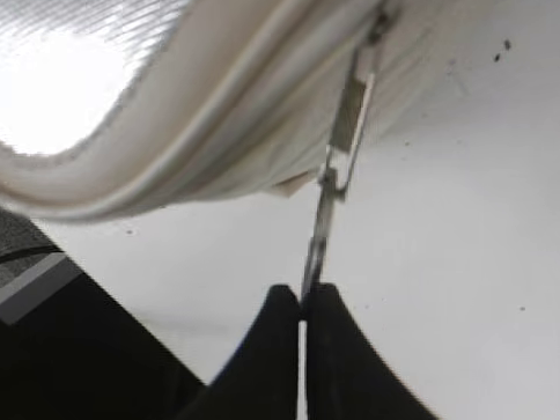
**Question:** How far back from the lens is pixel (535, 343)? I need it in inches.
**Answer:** 8 in

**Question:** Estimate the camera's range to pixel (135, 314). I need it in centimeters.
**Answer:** 28 cm

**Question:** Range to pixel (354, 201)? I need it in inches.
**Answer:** 9 in

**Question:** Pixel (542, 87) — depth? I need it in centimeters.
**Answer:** 18 cm

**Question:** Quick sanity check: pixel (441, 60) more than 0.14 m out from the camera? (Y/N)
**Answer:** Y

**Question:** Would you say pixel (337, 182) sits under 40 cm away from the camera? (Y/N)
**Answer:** Y

